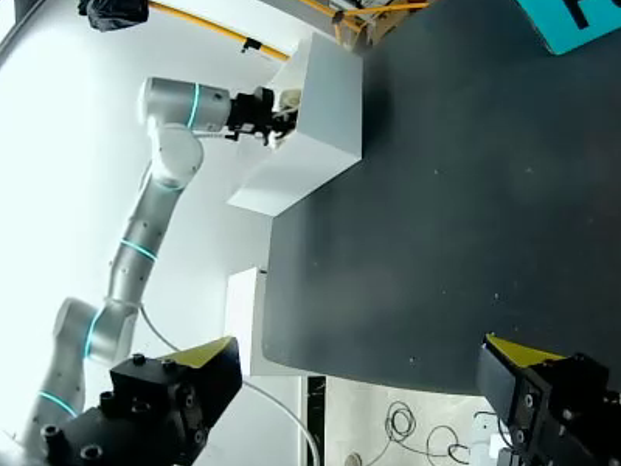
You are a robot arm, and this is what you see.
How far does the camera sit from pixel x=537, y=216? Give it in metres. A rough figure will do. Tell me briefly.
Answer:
0.28 metres.
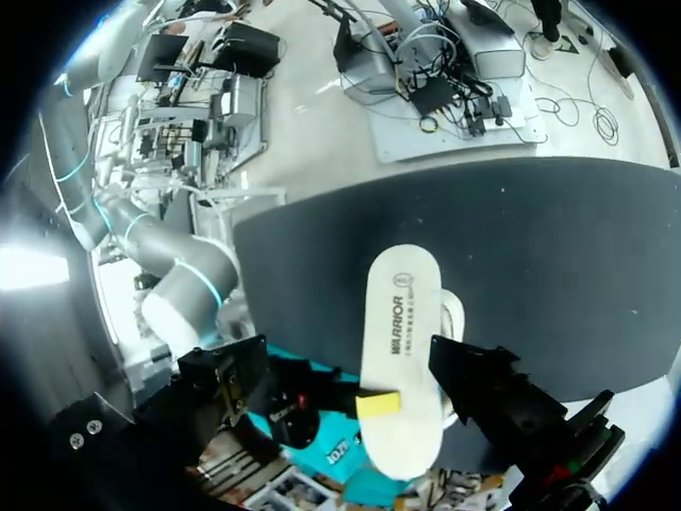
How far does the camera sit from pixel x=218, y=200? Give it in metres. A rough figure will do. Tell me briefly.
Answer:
1.13 metres.
